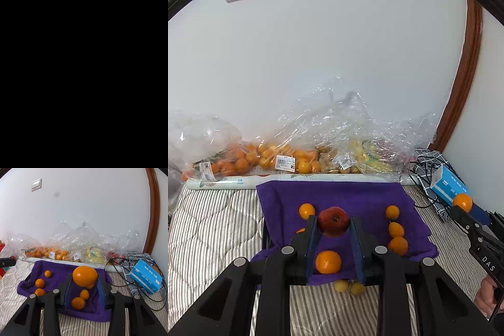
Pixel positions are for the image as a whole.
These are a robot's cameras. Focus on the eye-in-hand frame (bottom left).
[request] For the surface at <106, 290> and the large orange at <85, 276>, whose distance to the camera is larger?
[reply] The large orange at <85, 276>
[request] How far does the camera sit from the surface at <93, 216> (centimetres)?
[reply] 42.7 cm
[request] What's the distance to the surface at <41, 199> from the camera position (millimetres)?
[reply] 385 mm
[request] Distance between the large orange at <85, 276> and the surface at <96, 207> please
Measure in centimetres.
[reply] 41.9 cm
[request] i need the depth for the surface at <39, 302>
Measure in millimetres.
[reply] 59 mm
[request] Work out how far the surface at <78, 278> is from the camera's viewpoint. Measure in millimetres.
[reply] 102 mm
